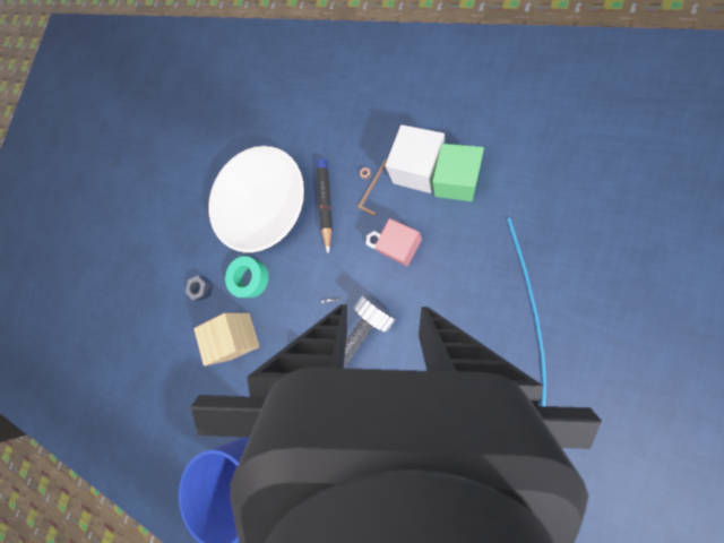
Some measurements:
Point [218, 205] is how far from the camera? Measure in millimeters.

About 445 millimeters from the camera.

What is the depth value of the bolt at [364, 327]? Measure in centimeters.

The depth is 35.2 centimeters.

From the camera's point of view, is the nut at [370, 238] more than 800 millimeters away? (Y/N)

N.

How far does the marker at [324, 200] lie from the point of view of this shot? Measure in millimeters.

407 millimeters or so.

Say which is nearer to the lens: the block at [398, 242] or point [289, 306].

The block at [398, 242] is closest.

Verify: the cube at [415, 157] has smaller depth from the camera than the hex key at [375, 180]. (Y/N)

Y.

